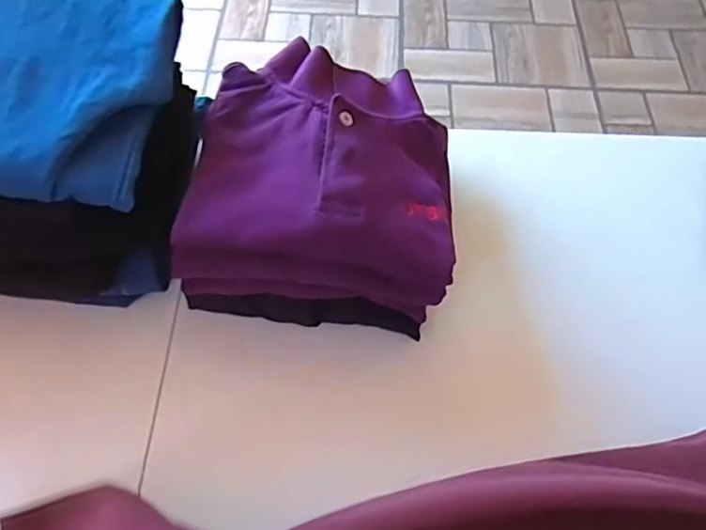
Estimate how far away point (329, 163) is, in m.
0.465
